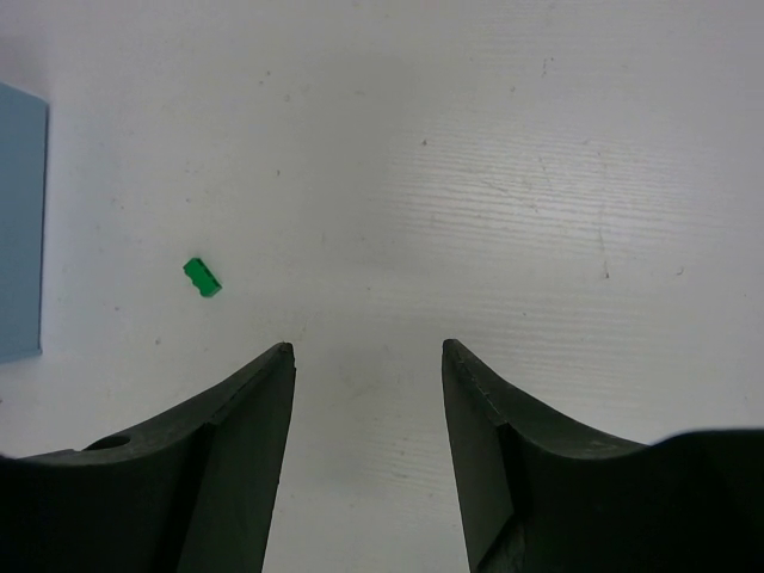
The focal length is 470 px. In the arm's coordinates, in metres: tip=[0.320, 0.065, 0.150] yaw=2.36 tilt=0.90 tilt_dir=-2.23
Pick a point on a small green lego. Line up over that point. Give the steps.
Small green lego: pixel (197, 271)
Where the gripper would land: (409, 325)
Error right in the picture: about -0.126 m
Error up in the picture: about 0.033 m
Picture right, in the arm's axes = (cos(yaw), sin(yaw)) = (cos(2.36), sin(2.36)) = (-0.710, 0.704)
Picture up, in the arm's axes = (-sin(yaw), cos(yaw)) = (-0.704, -0.710)
Move = error right * picture right + error up * picture up = -0.126 * (-0.710, 0.704) + 0.033 * (-0.704, -0.710) = (0.066, -0.112) m
New position = tip + move = (0.320, 0.065) + (0.066, -0.112) = (0.386, -0.047) m
Distance to move = sqrt(0.066^2 + (-0.112)^2) = 0.130 m
Lined up to begin with (within 0.02 m)? 0.130 >= 0.02, so no
